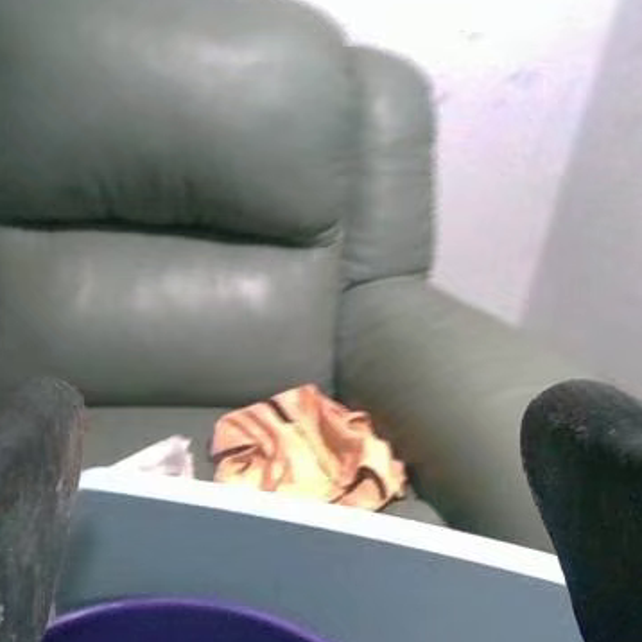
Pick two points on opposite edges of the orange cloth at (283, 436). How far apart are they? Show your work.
Actual span ≈ 21.5 cm
Edges: (215, 424), (393, 456)
Apparent span = √((393 - 215)² + (456 - 424)²) = 181 px
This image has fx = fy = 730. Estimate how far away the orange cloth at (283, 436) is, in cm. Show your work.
Distance = focal length · actual span / apparent span = 730 · 21.5 / 181 = 86.7 cm
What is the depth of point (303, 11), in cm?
101.7
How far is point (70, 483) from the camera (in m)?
0.10
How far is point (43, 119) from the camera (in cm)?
90.9
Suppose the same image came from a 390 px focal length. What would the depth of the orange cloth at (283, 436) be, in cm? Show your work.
Distance = focal length · actual span / apparent span = 390 · 21.5 / 181 = 46.3 cm
